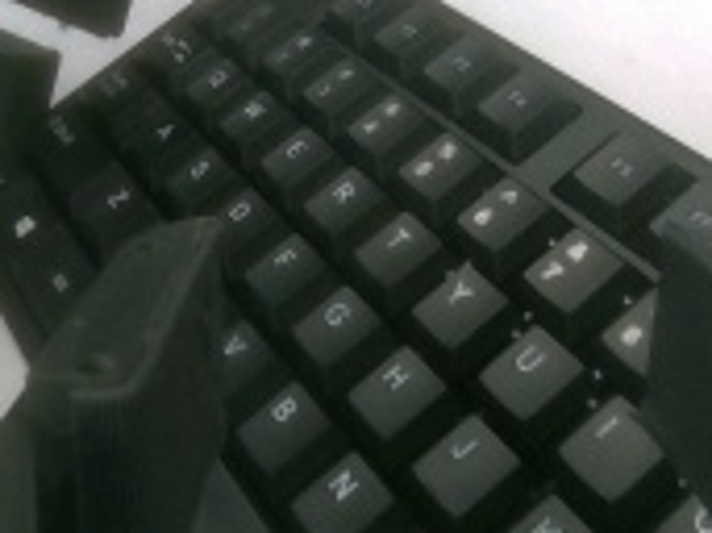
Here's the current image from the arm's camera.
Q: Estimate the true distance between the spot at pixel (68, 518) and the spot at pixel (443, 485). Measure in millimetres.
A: They're about 87mm apart.
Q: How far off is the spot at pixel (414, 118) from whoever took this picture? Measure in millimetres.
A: The spot at pixel (414, 118) sits about 196mm away.
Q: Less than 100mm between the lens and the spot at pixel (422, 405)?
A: No
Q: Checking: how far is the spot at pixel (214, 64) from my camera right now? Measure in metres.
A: Somewhere near 0.231m.
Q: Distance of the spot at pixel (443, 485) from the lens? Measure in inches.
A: 5.8in.
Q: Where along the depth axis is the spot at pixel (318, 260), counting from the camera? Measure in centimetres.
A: It's roughly 18.2cm from the lens.
